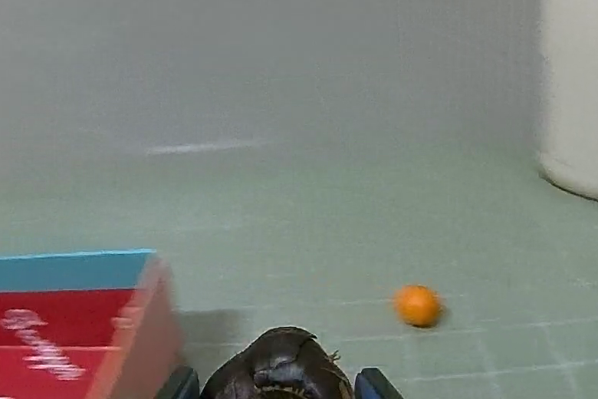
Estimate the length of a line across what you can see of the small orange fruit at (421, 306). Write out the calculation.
Physical size ≈ 2.5 cm
Opposite edges: (394, 306), (441, 306)
Apparent size = 441 − 394 = 47 px
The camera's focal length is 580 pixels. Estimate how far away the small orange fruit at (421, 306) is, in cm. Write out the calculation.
Distance from the camera = focal length × physical size / apparent size = 580 × 2.5 / 47 = 30.9 cm
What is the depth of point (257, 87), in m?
0.504
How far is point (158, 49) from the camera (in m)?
0.498
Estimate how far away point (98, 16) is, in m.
0.489
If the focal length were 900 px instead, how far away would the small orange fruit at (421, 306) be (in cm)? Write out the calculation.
Distance from the camera = focal length × physical size / apparent size = 900 × 2.5 / 47 = 47.9 cm
